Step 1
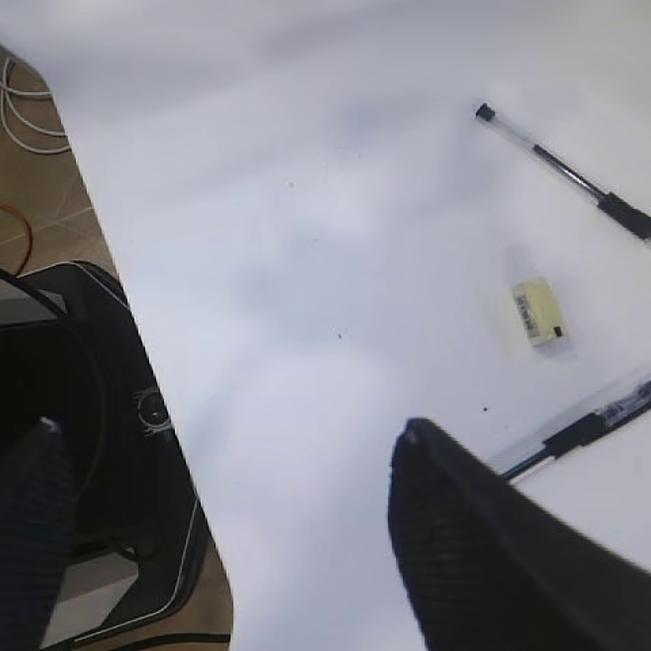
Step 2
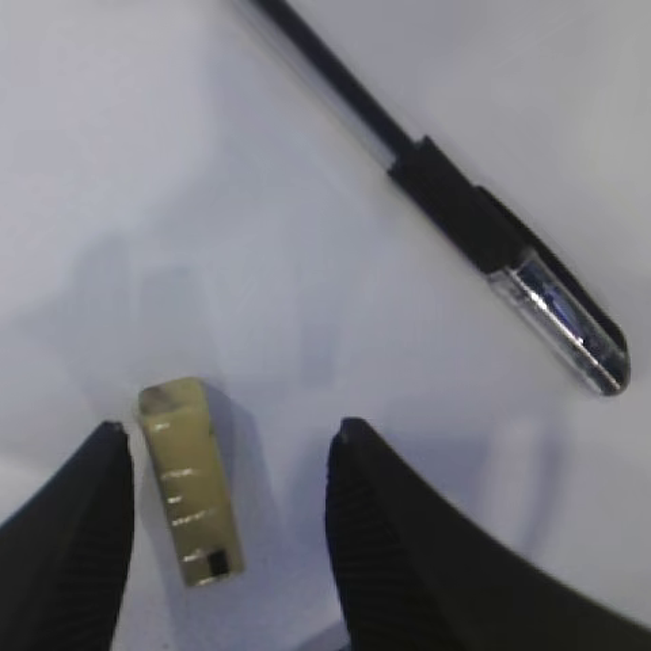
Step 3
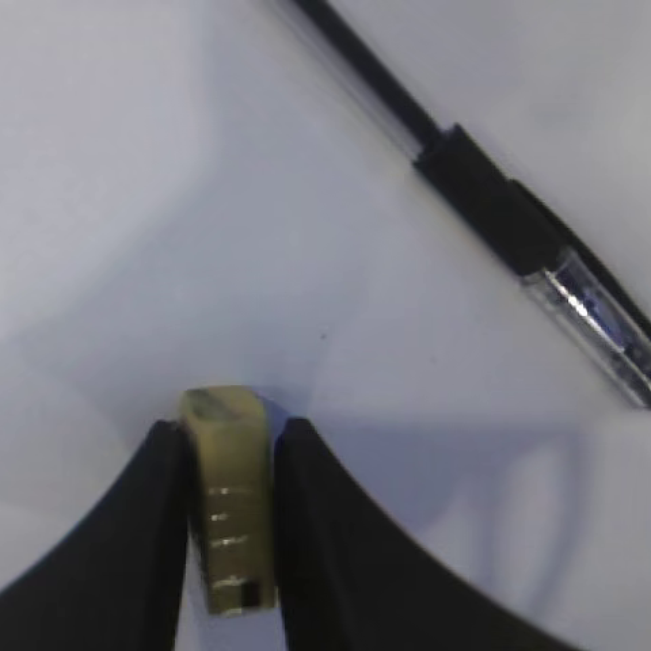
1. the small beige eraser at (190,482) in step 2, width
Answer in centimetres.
approx. 1.2 cm
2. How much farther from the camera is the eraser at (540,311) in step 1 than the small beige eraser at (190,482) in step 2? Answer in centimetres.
22.4 cm
